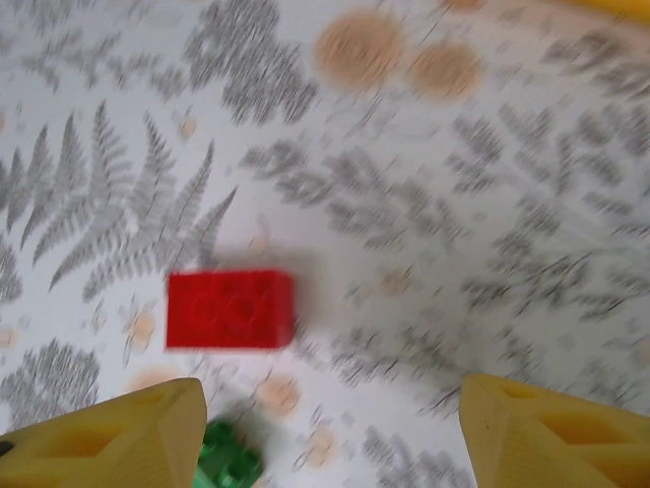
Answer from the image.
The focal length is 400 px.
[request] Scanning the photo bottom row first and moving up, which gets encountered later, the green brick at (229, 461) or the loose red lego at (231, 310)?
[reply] the loose red lego
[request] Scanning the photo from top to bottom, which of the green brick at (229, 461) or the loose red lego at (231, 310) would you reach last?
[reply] the green brick
